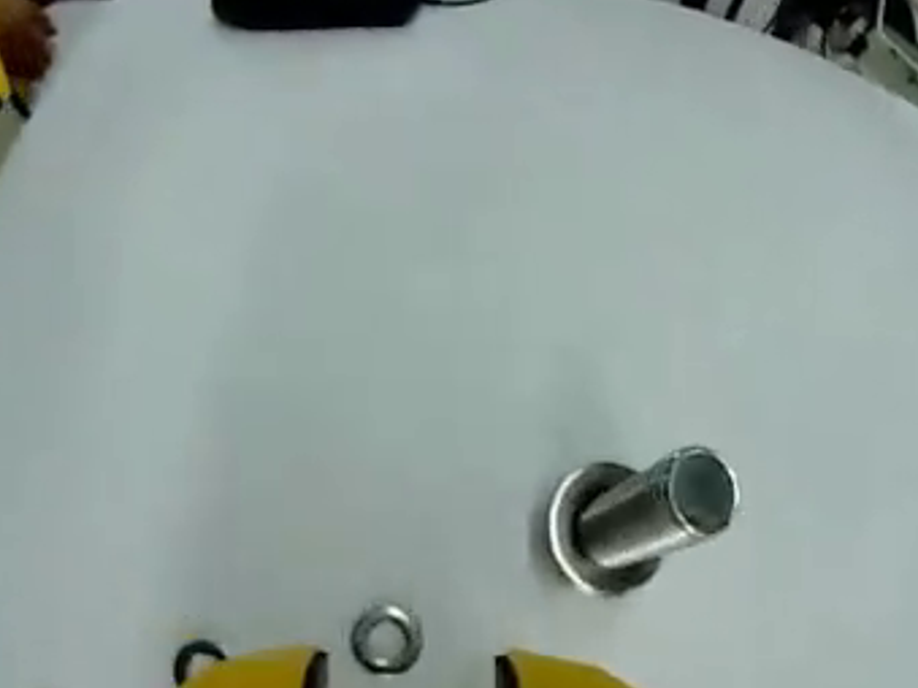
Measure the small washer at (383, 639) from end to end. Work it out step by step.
True size ≈ 1.9 cm
Opposite edges: (350, 639), (421, 639)
Size in pixels = 421 - 350 = 71 px
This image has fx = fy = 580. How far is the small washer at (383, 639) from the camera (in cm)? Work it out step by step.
Distance from the camera = focal length * true size / size in pixels = 580 * 1.9 / 71 = 15.5 cm
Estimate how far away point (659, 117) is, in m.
0.22
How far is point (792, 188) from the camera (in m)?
0.21
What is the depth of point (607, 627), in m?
0.15
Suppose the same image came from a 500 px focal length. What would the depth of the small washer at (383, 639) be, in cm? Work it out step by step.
Distance from the camera = focal length * true size / size in pixels = 500 * 1.9 / 71 = 13.4 cm
